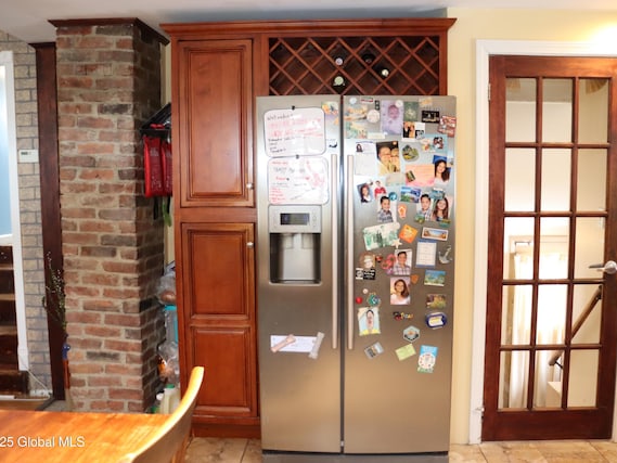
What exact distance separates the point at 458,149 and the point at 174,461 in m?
2.00

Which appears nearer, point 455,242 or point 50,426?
point 50,426

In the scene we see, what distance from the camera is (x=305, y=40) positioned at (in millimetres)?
2548

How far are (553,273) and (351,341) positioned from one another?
3.97 feet

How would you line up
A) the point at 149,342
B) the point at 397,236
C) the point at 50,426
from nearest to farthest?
the point at 50,426 < the point at 397,236 < the point at 149,342

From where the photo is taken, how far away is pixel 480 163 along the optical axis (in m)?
2.53

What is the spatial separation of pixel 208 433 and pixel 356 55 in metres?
2.24

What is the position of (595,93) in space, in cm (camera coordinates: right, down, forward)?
(155, -74, 257)

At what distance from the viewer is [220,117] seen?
8.38 feet

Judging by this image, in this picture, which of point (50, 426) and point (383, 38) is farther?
point (383, 38)

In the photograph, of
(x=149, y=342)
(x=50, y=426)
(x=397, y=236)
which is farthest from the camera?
(x=149, y=342)

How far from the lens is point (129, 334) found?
2.77 meters

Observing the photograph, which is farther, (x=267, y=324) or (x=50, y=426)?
(x=267, y=324)

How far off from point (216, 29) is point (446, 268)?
1664 millimetres

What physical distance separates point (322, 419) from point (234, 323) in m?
0.67

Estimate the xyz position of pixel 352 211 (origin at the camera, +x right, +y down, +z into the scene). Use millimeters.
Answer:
(210, -92, 2279)

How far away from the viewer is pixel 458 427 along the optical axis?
2675 mm

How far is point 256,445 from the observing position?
271 cm

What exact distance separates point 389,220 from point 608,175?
51.0 inches

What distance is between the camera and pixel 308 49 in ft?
8.86

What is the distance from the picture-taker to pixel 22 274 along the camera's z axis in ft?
11.2

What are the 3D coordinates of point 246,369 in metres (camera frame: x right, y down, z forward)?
(-0.33, 0.74, 2.63)

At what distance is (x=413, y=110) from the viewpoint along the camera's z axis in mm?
2261
